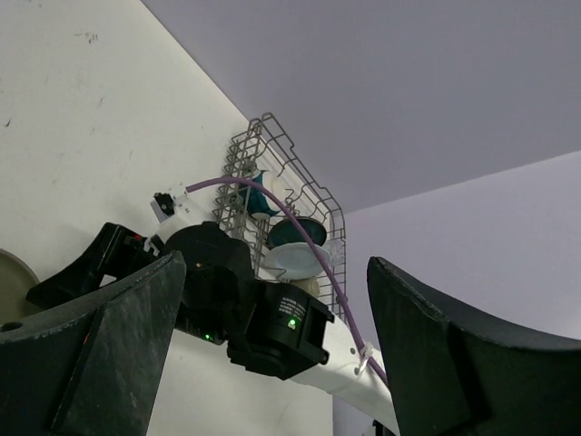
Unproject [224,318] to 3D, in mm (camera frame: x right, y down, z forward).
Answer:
(-57, 87, 316)

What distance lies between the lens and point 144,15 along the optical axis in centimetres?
66.4

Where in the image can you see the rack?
[277,195]

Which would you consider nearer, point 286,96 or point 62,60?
point 62,60

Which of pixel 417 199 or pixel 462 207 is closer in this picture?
pixel 462 207

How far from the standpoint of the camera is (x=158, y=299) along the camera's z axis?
0.397 feet

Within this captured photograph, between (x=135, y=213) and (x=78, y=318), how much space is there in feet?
1.62

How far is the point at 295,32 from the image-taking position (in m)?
0.70

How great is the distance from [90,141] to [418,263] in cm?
88.2

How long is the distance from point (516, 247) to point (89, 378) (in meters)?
1.05

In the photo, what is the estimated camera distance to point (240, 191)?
737mm

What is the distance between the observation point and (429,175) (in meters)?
1.05

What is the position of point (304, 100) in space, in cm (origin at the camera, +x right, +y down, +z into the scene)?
(3.7, -28.5, 84.4)

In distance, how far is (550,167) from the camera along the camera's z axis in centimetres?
96.0

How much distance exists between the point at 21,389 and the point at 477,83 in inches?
36.07

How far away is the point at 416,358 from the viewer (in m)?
0.09

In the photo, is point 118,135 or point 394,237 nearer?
point 118,135

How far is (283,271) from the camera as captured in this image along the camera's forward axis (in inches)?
32.21
